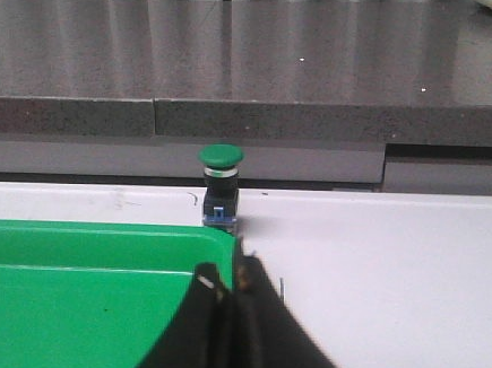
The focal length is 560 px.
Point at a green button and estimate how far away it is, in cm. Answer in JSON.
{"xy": [216, 156], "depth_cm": 46.0}
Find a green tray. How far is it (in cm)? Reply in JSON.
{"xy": [2, 327], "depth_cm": 37.6}
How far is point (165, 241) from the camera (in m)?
0.432
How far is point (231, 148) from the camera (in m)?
0.473
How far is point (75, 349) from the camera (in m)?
0.358
